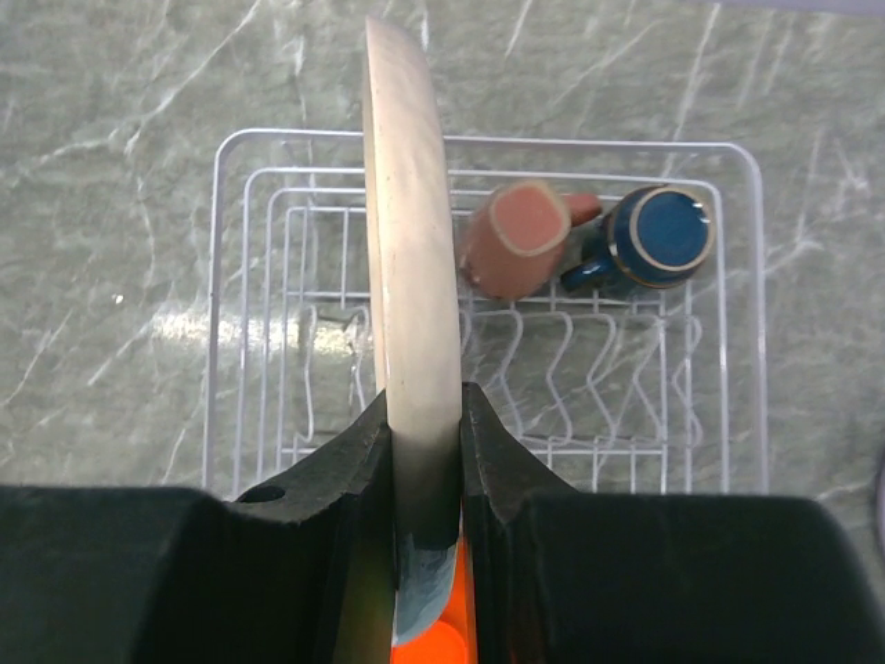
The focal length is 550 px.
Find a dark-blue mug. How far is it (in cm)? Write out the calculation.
Location: (656, 235)
Edges: (603, 290), (695, 198)
Apparent span = sqrt((695 - 603)**2 + (290 - 198)**2) = 130 px
Actual span ~ 7.8 cm
Depth = focal length * actual span / apparent span = 550 * 7.8 / 130 = 33.0 cm
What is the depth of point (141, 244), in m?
0.407
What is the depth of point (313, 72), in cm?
42.1
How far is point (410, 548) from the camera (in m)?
0.115
